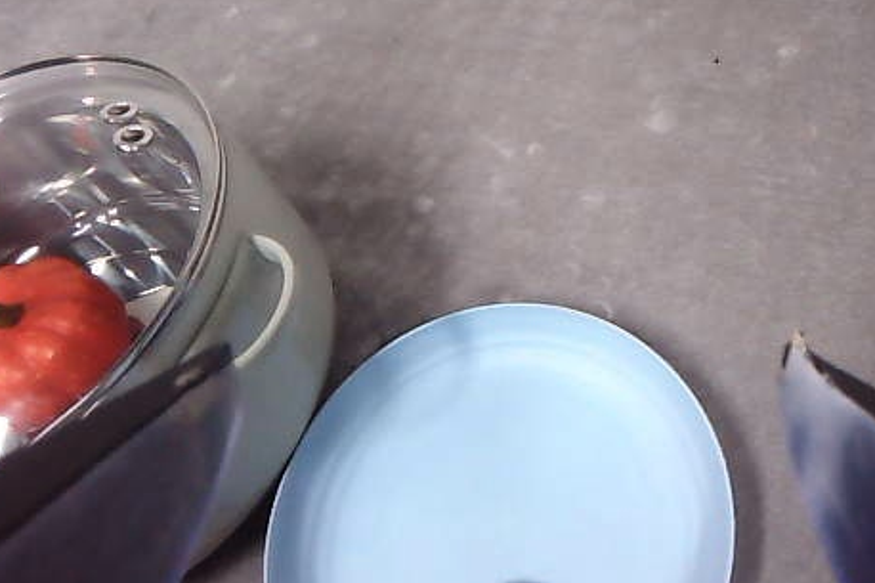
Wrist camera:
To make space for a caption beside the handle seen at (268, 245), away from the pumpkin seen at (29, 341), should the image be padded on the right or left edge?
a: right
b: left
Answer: a
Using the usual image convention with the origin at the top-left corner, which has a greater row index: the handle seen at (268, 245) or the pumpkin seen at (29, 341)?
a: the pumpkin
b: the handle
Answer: a
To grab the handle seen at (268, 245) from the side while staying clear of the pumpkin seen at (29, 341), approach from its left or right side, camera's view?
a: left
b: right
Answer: b
